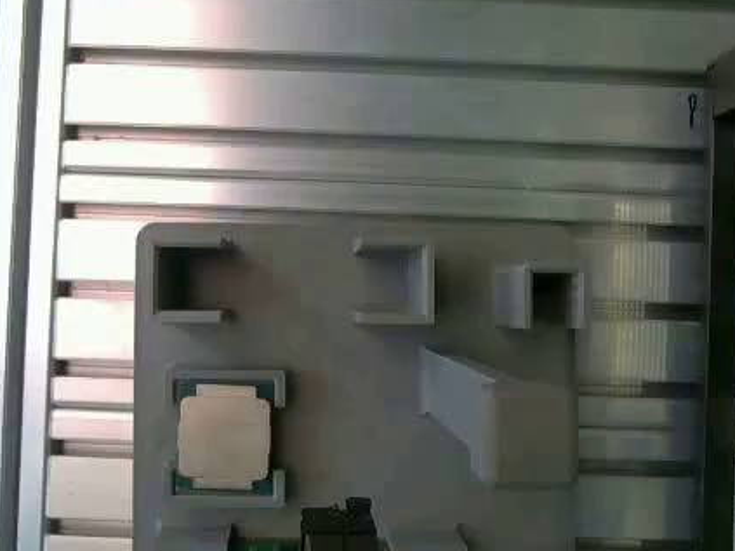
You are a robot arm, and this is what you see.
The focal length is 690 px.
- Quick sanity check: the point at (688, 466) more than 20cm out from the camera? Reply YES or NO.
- YES
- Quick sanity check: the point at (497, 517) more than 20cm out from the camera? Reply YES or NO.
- YES
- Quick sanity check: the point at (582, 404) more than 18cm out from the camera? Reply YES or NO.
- YES
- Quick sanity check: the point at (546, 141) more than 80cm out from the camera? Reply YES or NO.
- NO
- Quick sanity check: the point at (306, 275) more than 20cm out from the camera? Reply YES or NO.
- YES
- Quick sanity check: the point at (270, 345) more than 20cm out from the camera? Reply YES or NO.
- YES
